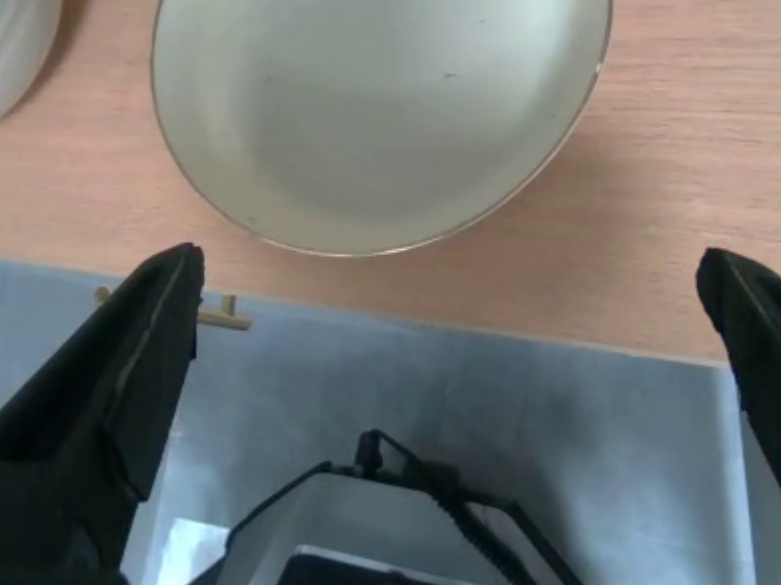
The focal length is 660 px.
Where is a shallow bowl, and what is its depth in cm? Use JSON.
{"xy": [377, 75], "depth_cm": 23.3}
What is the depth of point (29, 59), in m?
0.23
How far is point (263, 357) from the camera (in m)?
1.03
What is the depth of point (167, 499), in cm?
107.3
